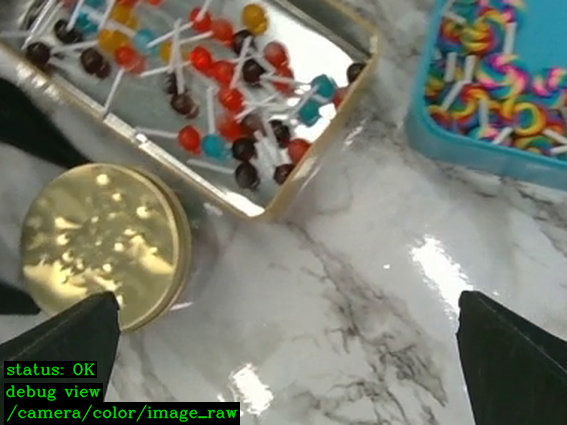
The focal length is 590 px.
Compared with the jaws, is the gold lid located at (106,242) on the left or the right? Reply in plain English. It's left for the gold lid located at (106,242).
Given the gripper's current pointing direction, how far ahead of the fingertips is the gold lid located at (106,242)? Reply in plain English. 9.3 cm ahead.
